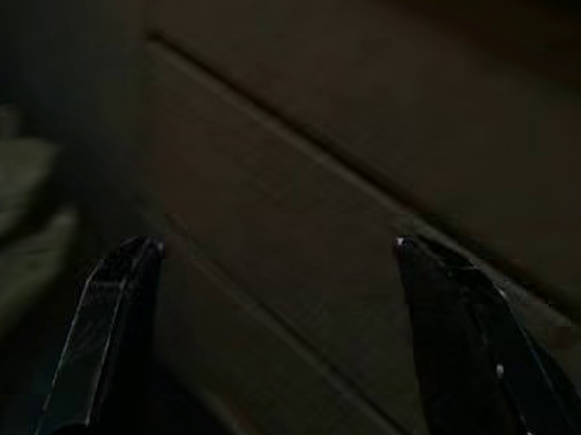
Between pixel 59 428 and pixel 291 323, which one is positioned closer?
pixel 59 428

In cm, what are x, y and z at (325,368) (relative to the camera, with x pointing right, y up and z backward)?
(3.6, -15.9, -62.2)

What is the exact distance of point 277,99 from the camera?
0.51 meters

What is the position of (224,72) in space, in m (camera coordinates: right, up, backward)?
(-0.063, 0.141, -0.541)

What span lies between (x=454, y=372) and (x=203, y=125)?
530mm

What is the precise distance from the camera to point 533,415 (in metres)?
0.07

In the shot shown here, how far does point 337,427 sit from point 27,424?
629 mm

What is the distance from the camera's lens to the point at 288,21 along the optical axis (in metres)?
0.47

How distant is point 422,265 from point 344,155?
391mm

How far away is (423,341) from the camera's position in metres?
0.10

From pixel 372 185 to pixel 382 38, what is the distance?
121 mm

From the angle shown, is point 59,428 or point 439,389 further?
point 439,389

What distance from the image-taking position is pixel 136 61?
621 mm

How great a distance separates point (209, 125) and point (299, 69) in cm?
14.1

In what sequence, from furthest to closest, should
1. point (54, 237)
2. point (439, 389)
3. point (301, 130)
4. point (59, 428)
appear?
point (54, 237) > point (301, 130) > point (439, 389) > point (59, 428)

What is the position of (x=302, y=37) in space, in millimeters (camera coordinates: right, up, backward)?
(10, 150, -467)

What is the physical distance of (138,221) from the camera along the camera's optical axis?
0.76 metres

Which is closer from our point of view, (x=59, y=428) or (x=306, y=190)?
(x=59, y=428)

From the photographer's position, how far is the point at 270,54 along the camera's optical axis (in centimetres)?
49.7

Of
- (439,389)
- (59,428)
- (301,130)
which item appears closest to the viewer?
(59,428)

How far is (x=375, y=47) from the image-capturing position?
1.405 ft

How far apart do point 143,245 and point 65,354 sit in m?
0.03

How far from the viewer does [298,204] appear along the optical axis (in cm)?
54.9
